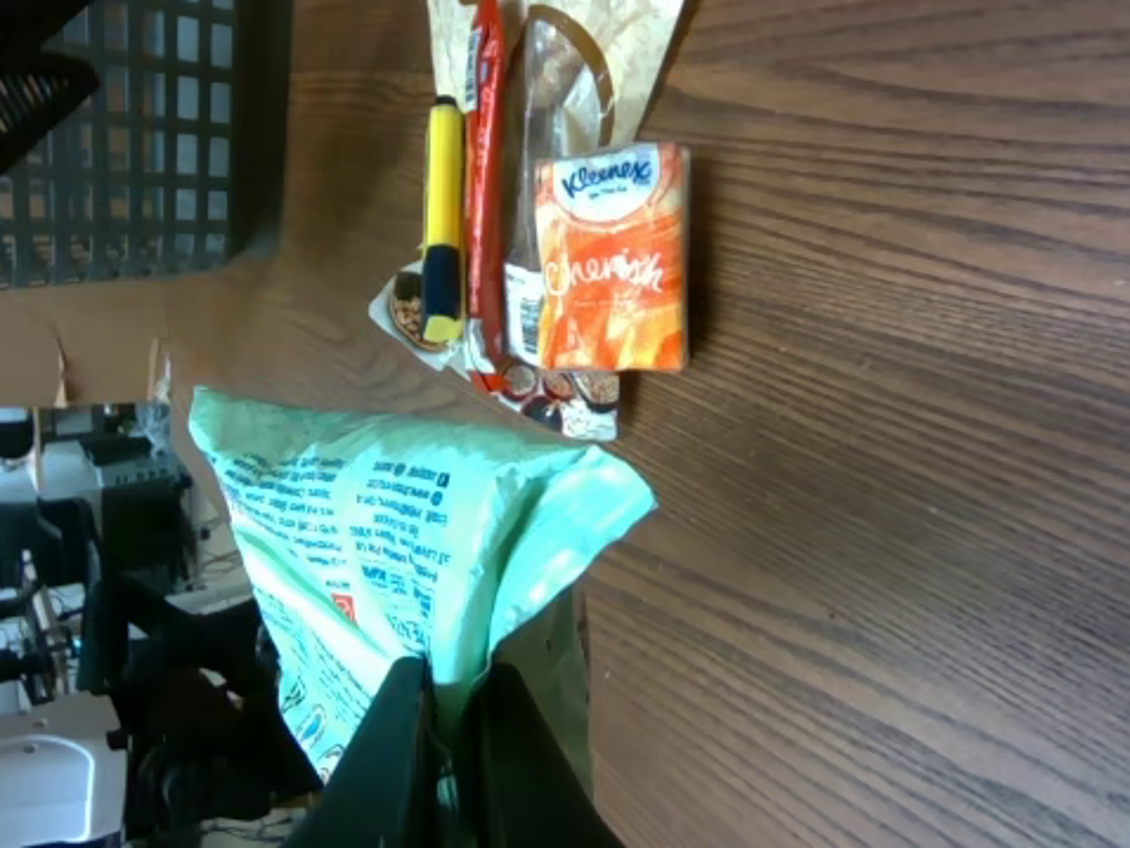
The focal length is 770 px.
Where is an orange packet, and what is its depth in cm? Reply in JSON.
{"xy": [611, 197], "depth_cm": 25.5}
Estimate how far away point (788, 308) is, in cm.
24.5
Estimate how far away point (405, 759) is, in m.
0.069
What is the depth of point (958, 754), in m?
0.213
